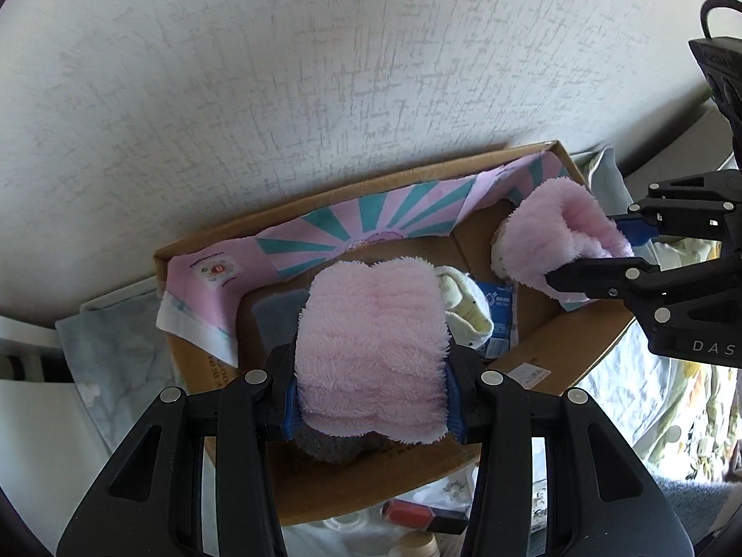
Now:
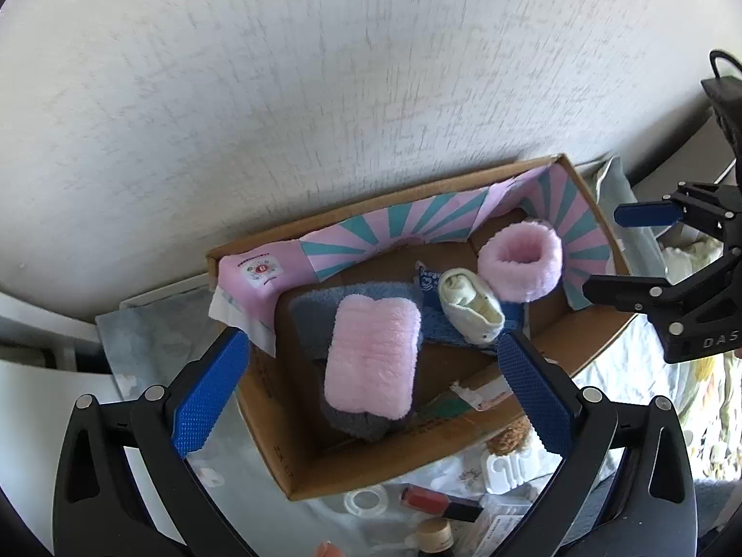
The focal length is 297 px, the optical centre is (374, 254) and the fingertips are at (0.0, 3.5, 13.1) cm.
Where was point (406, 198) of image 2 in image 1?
[380, 187]
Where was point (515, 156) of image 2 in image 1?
[504, 141]
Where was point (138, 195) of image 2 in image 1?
[76, 190]
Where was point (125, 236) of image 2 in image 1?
[73, 235]
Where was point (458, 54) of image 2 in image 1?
[444, 14]
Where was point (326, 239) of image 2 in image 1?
[288, 235]
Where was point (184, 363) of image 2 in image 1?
[148, 369]
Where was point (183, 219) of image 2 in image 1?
[129, 216]
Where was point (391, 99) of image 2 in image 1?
[360, 66]
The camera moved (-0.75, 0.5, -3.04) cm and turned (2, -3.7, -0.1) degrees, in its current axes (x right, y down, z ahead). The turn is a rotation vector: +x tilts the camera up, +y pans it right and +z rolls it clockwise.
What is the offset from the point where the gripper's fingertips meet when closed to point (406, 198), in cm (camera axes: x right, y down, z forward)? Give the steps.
Same point in image 1: (380, 187)
Lens distortion: small
Without the rotation = (380, 187) rotated by (-2, 3.7, 0.1) degrees = (399, 198)
Disparity in x = 399 − 406 = -7 px, too small to triangulate
Depth by eye ≈ 20.4 cm
Right of the camera = (x − centre x) × depth ÷ focal length = (406 − 374) × 20.4 ÷ 297 = 2.2 cm
Down from the camera = (y − centre y) × depth ÷ focal length = (198 − 254) × 20.4 ÷ 297 = -3.8 cm
Offset = (right, down, depth) − fingertips = (2.2, -3.8, 20.4) − (0.0, 3.5, 13.1) = (2.2, -7.3, 7.3) cm
If I closed now, would that point be between the fingertips? no
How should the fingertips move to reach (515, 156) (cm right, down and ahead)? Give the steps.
Same point in image 1: (504, 141)
Lens distortion: too large to triangulate
Depth by eye ≈ 23.8 cm
Right of the camera ≈ 12.8 cm
Down from the camera ≈ -8.9 cm
Offset = (right, down, depth) − fingertips = (12.8, -8.9, 23.8) − (0.0, 3.5, 13.1) = (12.8, -12.4, 10.7) cm
If I closed now, would that point be between the fingertips? no
